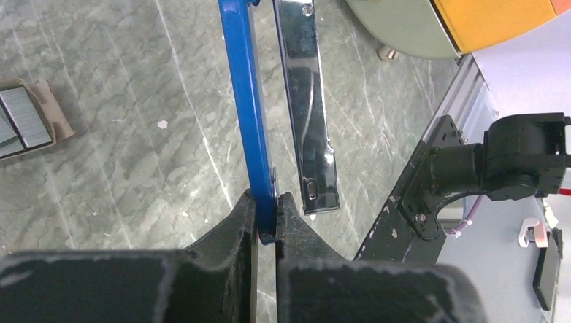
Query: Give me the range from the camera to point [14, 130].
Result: 18 centimetres
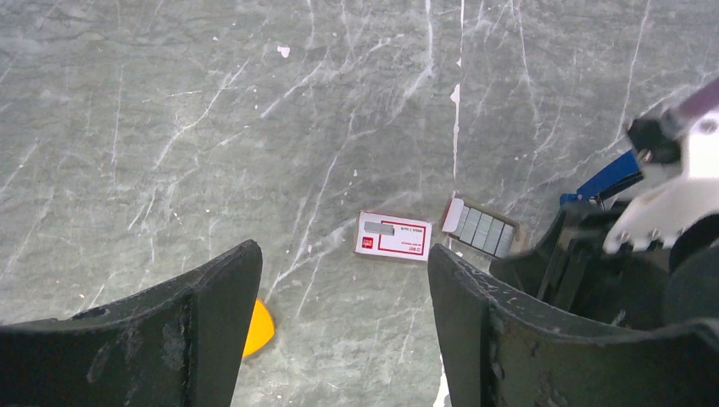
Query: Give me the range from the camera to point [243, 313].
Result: 13 centimetres
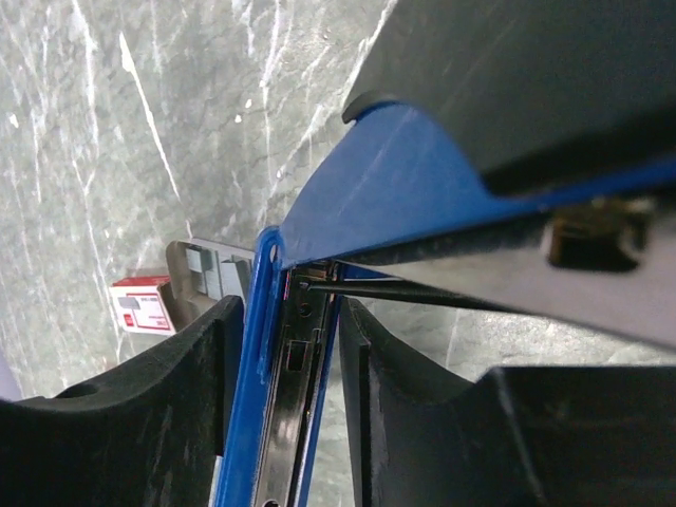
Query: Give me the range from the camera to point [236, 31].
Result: 21 centimetres
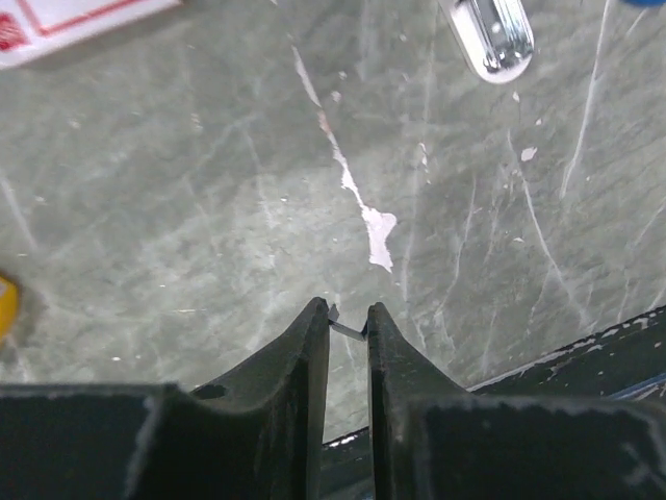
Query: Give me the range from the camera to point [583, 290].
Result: 25 centimetres
